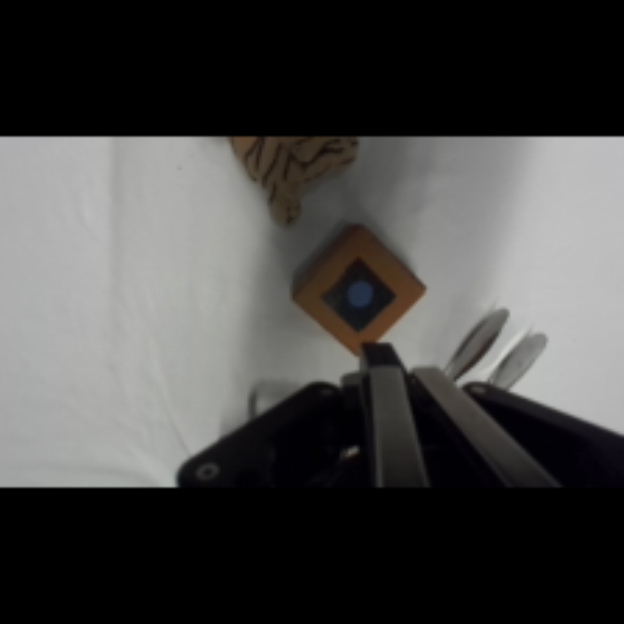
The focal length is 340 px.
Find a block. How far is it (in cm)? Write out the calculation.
Pixel: (357, 288)
Edges: (321, 254), (392, 325)
Size in the image = √((392 − 321)² + (325 − 254)²) = 100 px
Actual size ≈ 9.3 cm
Depth = focal length × actual size ÷ size in the image = 340 × 9.3 ÷ 100 = 31.6 cm
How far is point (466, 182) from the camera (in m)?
0.326
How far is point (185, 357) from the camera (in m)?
0.350
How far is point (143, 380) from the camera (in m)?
0.352
